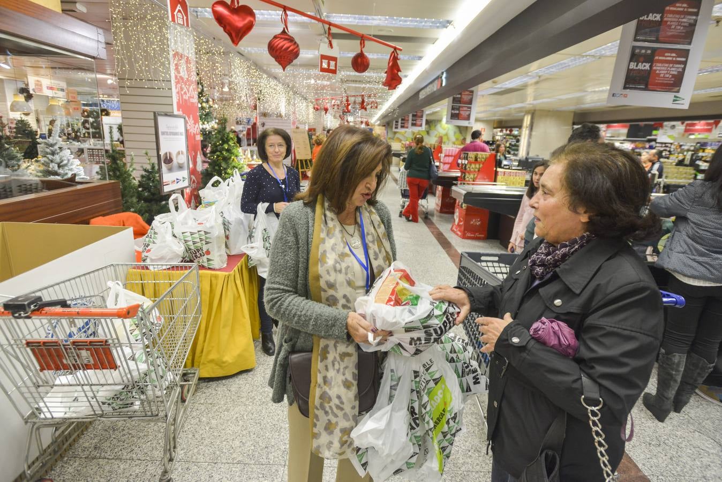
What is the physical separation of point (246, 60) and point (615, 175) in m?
10.7

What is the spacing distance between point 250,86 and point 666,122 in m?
16.1

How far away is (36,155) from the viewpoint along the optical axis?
3.69 m

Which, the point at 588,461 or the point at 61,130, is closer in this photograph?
the point at 588,461

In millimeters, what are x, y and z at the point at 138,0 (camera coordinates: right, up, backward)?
(-2821, 3059, -4656)

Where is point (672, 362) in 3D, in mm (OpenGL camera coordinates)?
(2185, -853, -2566)

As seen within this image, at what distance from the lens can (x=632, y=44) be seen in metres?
2.88

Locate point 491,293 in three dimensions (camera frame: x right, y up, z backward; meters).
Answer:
(0.54, -0.22, -1.51)

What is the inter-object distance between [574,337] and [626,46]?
2.99 meters

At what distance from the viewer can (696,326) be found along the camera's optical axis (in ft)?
8.44

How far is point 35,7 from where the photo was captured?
311 cm

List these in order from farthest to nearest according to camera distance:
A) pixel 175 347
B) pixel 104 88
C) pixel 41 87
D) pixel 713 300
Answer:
pixel 104 88 > pixel 41 87 > pixel 713 300 > pixel 175 347

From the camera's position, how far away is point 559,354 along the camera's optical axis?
1038mm

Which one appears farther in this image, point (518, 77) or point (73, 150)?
point (518, 77)

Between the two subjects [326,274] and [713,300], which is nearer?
[326,274]

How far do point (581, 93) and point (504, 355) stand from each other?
14.1 metres

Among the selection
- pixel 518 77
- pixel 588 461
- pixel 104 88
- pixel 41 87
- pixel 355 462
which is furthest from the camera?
pixel 104 88

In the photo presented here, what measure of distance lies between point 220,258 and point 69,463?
4.69ft

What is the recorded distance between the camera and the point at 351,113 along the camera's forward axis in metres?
24.9

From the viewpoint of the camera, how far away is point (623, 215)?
40.6 inches

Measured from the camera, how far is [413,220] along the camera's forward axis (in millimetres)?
8383

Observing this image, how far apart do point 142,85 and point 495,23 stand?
4.97 meters

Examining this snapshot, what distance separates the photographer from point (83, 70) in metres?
4.09
